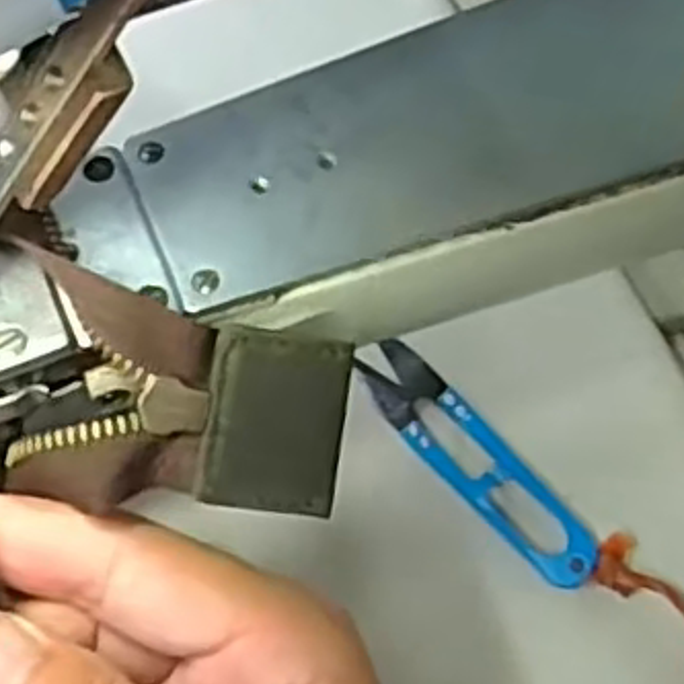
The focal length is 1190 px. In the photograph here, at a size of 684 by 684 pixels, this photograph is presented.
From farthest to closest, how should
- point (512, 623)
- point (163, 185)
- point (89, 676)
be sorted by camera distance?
point (512, 623) → point (163, 185) → point (89, 676)

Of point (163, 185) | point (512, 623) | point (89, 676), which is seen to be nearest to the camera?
point (89, 676)

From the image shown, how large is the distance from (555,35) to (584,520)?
0.505 ft

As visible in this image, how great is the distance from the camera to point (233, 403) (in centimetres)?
22.9

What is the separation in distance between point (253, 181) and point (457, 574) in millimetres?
150

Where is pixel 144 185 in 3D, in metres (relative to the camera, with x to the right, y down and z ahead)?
(-0.041, -0.032, 0.248)

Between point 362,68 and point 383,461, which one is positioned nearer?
point 362,68

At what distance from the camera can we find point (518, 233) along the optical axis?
25.1 cm

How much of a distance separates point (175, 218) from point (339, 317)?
0.040 metres

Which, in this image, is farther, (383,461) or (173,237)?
(383,461)

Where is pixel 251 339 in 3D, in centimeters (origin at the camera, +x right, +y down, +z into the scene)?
(-1.7, 0.0, 23.0)

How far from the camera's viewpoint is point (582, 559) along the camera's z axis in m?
0.342

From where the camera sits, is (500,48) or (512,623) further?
(512,623)

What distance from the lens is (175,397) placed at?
227mm

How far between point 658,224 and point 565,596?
5.04 inches

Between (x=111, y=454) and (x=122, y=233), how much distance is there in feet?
0.151

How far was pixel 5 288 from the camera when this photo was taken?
23.2 centimetres

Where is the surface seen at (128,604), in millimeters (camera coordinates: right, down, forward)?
(-41, 51, 233)

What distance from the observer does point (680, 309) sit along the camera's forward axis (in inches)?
15.72

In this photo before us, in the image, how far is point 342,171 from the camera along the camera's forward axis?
250mm

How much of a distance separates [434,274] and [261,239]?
3.8 centimetres

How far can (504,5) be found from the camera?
27.1 cm

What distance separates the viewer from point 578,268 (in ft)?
0.878
